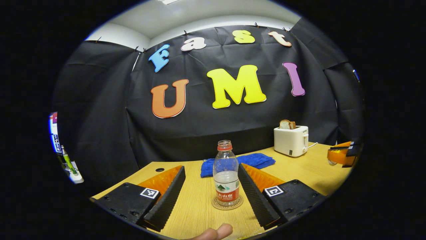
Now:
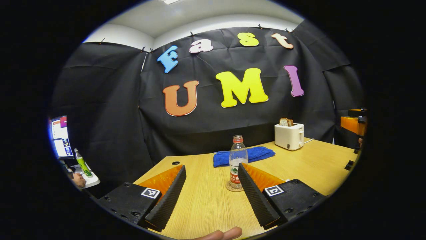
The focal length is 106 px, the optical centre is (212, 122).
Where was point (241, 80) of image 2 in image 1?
[235, 78]
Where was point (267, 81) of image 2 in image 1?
[265, 79]
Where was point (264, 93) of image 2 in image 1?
[262, 92]
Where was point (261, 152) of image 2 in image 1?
[259, 160]
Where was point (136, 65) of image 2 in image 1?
[127, 65]
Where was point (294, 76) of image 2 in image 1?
[294, 74]
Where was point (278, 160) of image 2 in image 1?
[279, 169]
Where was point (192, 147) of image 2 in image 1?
[179, 153]
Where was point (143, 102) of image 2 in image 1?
[131, 102]
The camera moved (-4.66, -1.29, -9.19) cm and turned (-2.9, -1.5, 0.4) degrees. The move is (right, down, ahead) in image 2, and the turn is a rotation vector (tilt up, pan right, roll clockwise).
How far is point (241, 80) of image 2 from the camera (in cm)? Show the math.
Same point in image 1: (235, 78)
Lens distortion: too large to triangulate
Depth ≈ 69.7 cm
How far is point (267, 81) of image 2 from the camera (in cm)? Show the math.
Same point in image 1: (265, 79)
Lens distortion: too large to triangulate
Depth ≈ 66.7 cm
